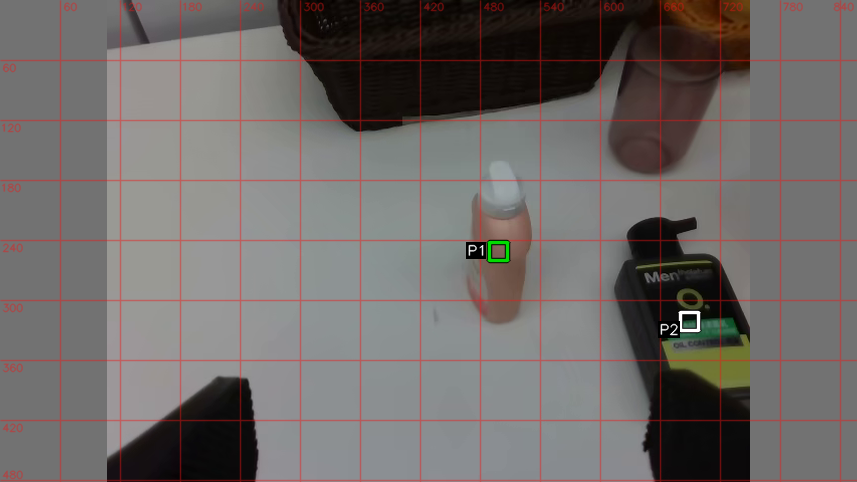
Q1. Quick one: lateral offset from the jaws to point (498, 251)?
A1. Right by 36 millimetres

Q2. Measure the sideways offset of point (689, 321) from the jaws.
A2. Right by 152 millimetres

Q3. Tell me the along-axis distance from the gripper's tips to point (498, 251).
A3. 224 millimetres

